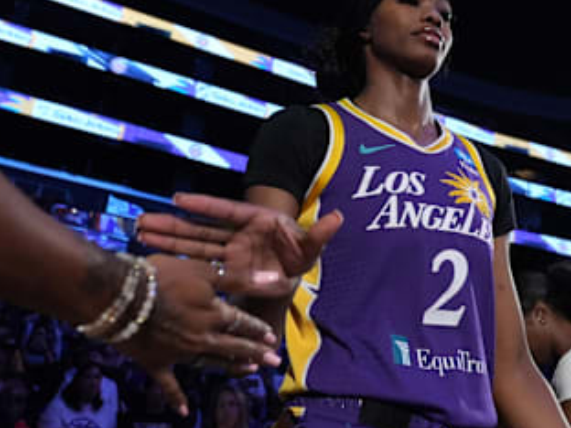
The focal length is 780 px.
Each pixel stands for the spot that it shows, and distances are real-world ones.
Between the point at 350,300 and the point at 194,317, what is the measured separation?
898 mm

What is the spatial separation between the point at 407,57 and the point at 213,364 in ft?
4.84

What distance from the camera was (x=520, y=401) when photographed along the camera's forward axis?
201 centimetres

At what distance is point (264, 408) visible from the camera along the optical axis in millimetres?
9555

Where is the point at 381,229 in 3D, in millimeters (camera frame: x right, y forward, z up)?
(239, 1923, -39)

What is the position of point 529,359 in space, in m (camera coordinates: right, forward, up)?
(0.68, 2.10, -0.41)

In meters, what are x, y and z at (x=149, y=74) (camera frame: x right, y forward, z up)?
(-3.60, 22.15, 3.75)

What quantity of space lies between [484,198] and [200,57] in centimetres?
2406

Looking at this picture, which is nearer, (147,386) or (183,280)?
(183,280)

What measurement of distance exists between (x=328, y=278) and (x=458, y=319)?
338mm

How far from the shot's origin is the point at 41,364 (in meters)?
9.13

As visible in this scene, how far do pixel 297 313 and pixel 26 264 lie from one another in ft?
3.61

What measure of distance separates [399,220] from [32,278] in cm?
118

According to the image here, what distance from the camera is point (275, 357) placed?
114cm

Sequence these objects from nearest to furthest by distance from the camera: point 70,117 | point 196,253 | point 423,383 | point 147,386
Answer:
point 196,253 → point 423,383 → point 147,386 → point 70,117

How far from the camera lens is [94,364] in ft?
21.7

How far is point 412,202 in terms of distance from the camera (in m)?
1.96

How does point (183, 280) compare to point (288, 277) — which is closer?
point (183, 280)

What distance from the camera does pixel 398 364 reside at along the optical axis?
1.75m

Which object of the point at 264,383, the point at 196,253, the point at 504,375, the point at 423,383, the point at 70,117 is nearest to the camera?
the point at 196,253

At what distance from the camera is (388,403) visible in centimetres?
171

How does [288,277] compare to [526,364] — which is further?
[526,364]

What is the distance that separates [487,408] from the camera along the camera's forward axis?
184 centimetres
